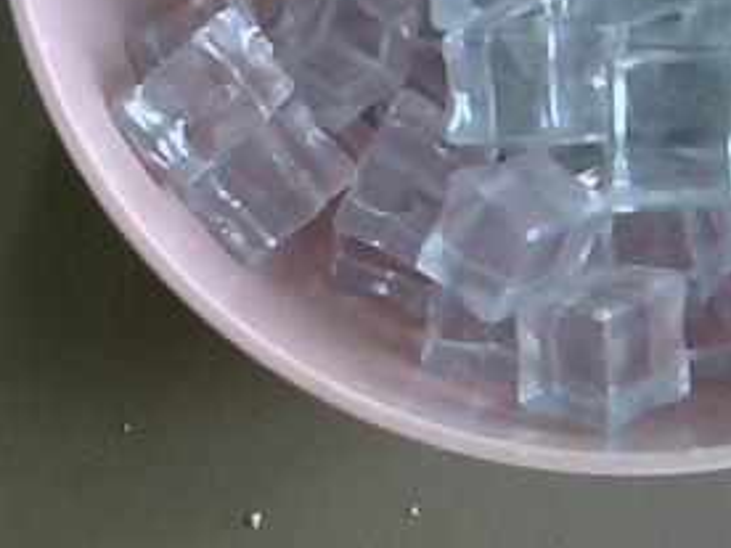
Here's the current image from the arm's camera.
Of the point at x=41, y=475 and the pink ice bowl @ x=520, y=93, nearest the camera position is the pink ice bowl @ x=520, y=93.
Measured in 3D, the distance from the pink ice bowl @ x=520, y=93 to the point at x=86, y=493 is 146 mm.
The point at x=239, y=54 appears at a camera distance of 225 mm.
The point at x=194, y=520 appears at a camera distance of 288 mm.
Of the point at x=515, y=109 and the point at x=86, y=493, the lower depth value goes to the point at x=515, y=109.
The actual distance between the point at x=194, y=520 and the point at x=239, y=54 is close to 118 mm.
